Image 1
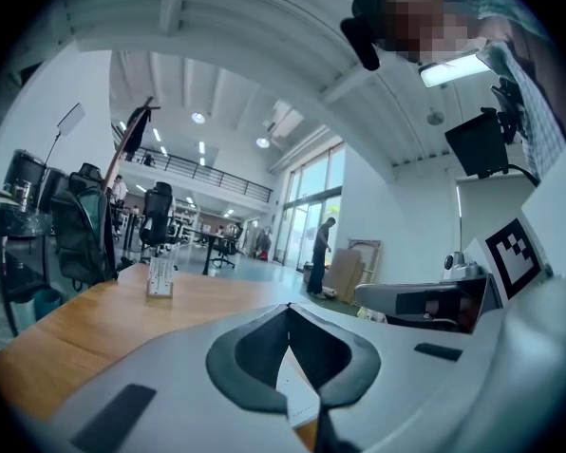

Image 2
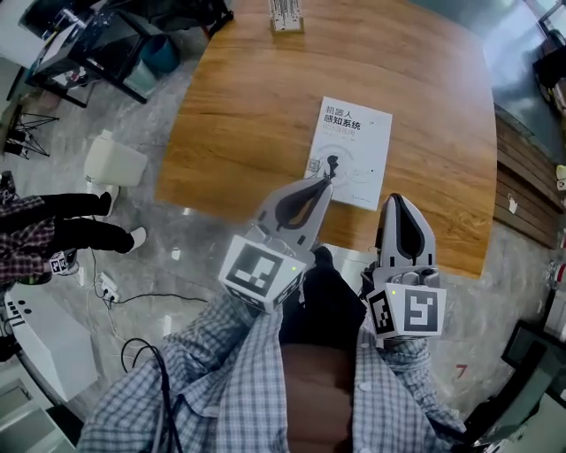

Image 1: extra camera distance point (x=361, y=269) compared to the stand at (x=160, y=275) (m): 1.94
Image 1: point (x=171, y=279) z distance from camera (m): 0.46
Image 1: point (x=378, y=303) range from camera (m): 0.11
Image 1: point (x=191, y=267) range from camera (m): 2.33
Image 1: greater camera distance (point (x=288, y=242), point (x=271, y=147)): point (x=271, y=147)
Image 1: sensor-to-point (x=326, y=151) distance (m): 4.76
